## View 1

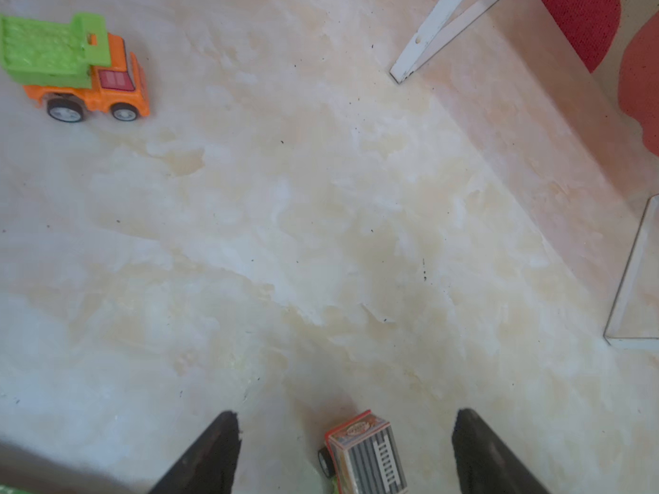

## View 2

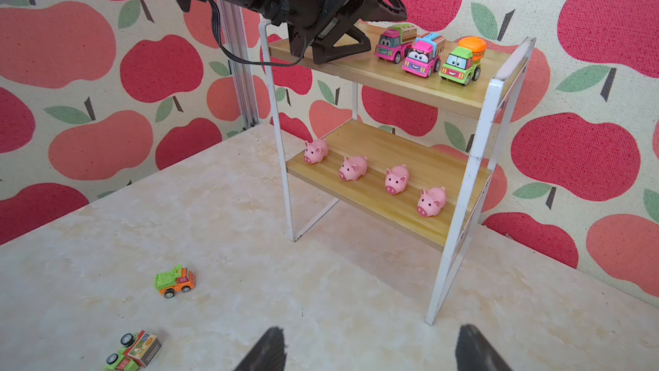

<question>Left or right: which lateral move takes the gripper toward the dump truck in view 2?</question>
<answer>right</answer>
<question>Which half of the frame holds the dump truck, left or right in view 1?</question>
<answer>left</answer>
